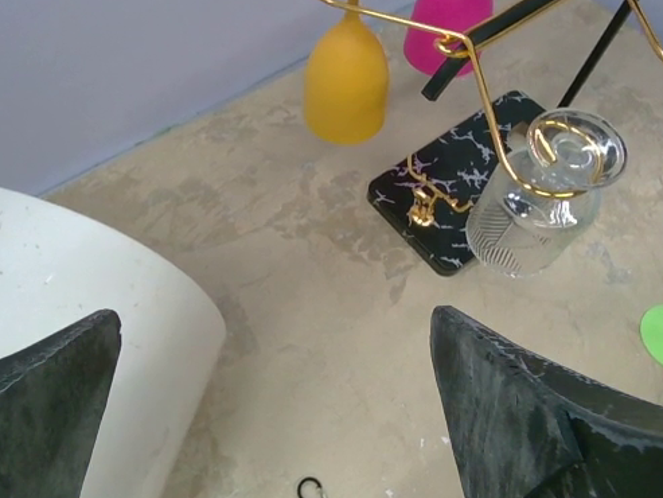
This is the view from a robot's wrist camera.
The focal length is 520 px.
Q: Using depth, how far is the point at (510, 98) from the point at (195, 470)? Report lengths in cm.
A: ~57 cm.
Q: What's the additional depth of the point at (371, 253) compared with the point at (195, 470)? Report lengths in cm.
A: ~11 cm.
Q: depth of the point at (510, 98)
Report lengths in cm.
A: ~68 cm.
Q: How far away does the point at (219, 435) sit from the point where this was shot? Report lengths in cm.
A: ~49 cm.
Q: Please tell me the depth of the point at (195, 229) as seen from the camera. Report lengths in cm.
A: ~58 cm.
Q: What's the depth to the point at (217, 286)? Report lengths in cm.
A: ~55 cm.
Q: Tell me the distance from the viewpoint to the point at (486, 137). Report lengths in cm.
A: ~65 cm.
